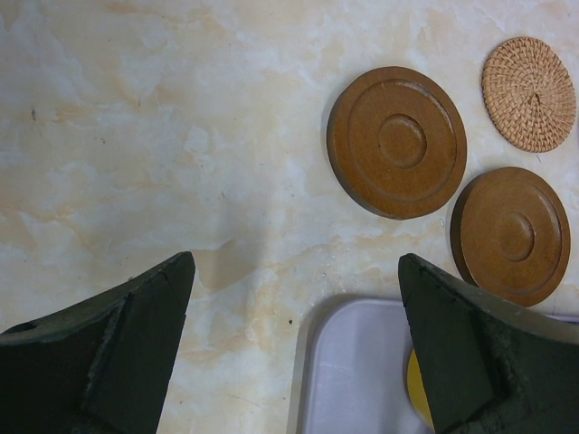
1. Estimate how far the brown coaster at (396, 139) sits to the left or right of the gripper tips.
Should be 7.1 cm right.
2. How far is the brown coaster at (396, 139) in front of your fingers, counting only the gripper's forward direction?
Still 12.5 cm.
